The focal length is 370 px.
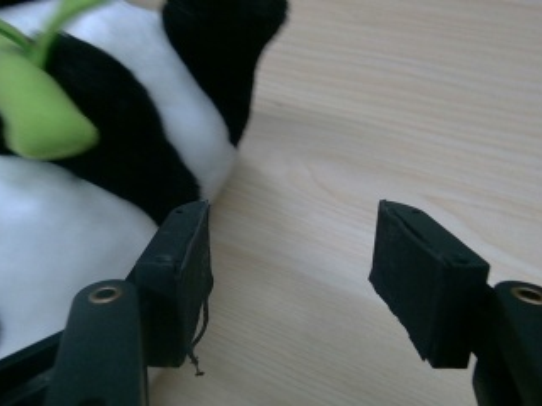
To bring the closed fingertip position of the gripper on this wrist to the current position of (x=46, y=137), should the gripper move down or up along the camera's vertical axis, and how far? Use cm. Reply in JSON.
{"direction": "up", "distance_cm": 2.4}

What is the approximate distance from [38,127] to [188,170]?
2.48 inches

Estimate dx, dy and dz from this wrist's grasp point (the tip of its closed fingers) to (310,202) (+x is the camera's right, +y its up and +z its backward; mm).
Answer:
(17, 7, -98)

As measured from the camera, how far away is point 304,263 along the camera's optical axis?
190 mm

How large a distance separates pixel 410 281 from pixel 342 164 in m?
0.148

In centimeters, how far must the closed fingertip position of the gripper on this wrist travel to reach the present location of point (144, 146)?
6.3

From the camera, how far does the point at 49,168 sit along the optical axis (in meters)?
0.120

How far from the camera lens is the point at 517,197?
20.5 centimetres

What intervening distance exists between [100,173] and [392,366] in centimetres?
14.3

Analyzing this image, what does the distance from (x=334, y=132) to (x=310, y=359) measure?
0.457 feet

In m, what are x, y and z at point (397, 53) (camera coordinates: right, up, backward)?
(0.095, 0.113, -0.280)

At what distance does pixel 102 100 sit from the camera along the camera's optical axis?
12.3 centimetres

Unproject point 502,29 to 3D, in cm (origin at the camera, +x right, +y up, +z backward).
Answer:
(17.9, 13.5, -28.9)

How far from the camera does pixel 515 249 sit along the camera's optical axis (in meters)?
0.188

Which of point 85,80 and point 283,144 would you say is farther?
point 283,144

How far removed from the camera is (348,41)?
11.50 inches

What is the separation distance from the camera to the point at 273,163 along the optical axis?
0.746 ft

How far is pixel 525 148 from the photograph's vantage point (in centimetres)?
22.3

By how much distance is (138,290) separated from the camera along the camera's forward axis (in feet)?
0.224

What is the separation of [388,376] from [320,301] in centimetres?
4.2

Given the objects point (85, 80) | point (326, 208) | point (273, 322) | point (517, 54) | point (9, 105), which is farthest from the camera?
point (517, 54)

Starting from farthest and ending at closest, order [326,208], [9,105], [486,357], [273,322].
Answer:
[326,208]
[273,322]
[9,105]
[486,357]

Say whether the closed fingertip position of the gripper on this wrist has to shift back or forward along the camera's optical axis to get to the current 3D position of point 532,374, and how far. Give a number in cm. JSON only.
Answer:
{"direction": "back", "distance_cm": 6.1}

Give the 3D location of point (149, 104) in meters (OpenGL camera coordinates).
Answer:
(-0.046, 0.038, -0.138)

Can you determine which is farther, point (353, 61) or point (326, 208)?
point (353, 61)

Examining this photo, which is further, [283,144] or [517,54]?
[517,54]
